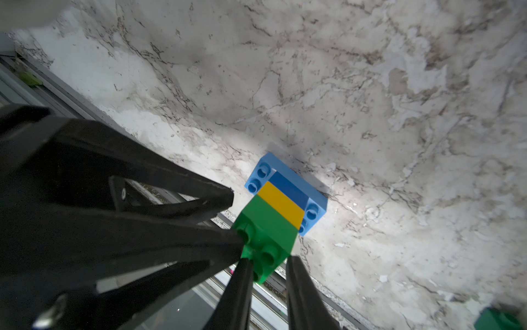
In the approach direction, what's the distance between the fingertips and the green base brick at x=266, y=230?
7 mm.
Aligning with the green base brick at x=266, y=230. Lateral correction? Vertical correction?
Right: 0 mm, then up: 18 mm.
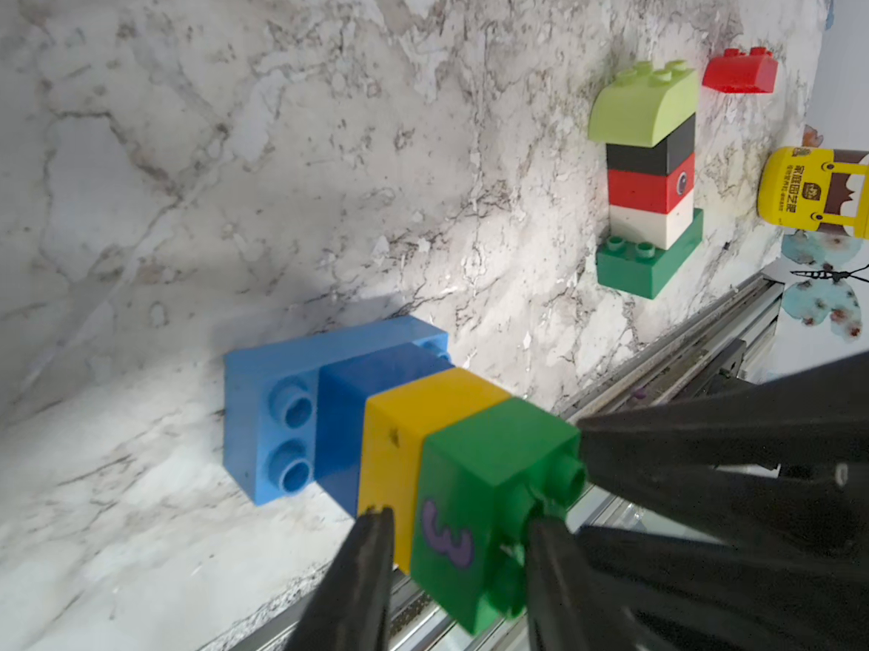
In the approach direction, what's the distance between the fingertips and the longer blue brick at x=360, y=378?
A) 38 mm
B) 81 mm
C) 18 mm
A
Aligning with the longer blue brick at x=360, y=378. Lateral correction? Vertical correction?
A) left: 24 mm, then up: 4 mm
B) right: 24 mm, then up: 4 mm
A
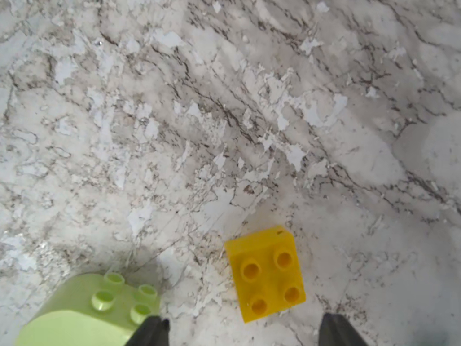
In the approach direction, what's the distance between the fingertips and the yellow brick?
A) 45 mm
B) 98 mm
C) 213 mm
A
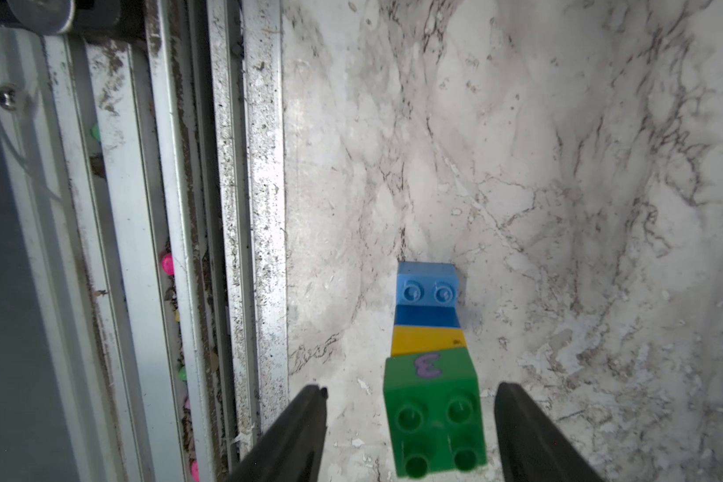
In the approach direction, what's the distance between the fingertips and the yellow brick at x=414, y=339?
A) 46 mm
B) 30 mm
B
